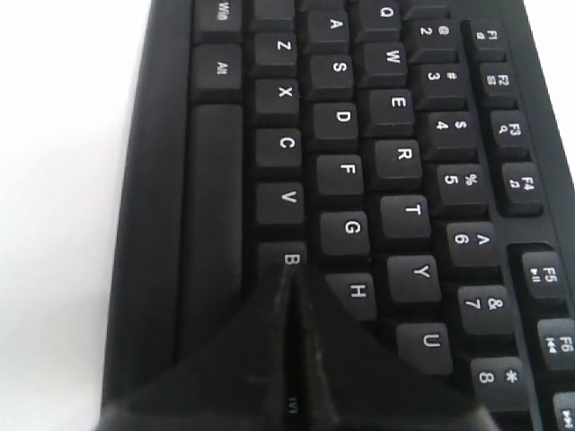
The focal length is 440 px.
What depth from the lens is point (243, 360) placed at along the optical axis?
0.07m

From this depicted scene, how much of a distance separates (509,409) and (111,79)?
0.542 ft

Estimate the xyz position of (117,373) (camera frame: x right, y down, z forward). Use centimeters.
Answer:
(-4.6, 4.8, 12.1)

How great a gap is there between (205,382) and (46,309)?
0.10 meters

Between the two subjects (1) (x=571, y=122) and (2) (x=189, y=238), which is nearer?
(2) (x=189, y=238)

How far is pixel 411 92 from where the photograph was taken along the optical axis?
5.99 inches

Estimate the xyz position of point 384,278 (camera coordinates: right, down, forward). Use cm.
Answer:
(2.8, 2.3, 12.8)

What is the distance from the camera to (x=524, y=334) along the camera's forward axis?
125 millimetres

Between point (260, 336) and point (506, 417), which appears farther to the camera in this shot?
point (506, 417)

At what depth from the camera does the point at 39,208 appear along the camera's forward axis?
0.15 metres

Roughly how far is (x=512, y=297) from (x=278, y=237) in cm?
7.0

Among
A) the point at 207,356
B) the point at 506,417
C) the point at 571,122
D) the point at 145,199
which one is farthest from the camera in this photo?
the point at 571,122

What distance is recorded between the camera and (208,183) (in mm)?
136

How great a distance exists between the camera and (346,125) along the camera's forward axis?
5.67 inches

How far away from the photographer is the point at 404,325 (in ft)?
0.40

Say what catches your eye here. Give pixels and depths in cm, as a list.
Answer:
- space bar [214,225]: 13.2 cm

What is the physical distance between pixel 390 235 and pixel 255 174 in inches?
1.77

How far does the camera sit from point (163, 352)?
0.12 metres
